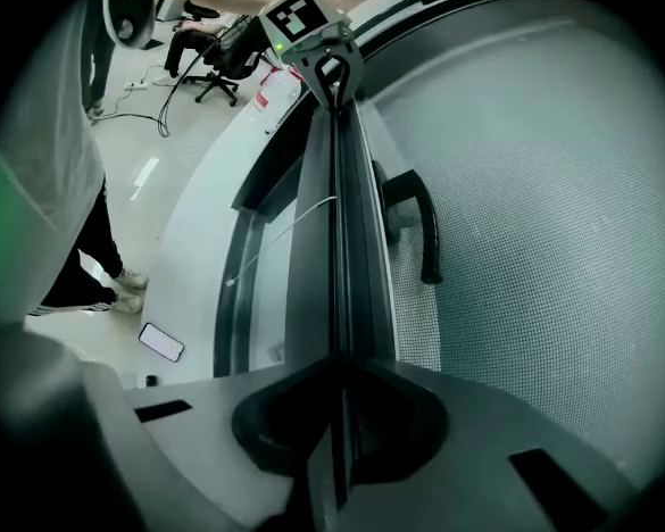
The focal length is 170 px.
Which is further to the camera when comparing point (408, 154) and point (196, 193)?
point (196, 193)

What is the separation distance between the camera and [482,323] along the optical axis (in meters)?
0.113

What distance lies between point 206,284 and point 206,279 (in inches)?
0.94

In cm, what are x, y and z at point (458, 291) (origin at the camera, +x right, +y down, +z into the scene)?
(11.6, 2.3, 13.5)

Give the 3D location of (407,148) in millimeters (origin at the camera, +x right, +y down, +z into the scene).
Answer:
(110, -178, 215)

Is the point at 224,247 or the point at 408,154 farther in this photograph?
the point at 224,247

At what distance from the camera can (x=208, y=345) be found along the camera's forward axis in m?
0.563

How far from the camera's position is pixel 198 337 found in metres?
0.545

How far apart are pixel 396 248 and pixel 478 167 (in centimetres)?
13.4

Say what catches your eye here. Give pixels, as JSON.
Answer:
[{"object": "rail", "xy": [341, 229]}, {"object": "black window handle", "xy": [430, 227]}]

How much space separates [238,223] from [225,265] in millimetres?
214

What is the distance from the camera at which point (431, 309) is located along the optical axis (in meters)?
0.149

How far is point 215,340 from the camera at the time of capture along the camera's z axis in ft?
1.929

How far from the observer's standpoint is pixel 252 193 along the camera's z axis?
0.695 m

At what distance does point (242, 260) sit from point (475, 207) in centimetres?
82.6

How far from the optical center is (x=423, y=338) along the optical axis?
0.147m

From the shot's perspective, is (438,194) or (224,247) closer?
(438,194)

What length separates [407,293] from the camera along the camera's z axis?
168 mm
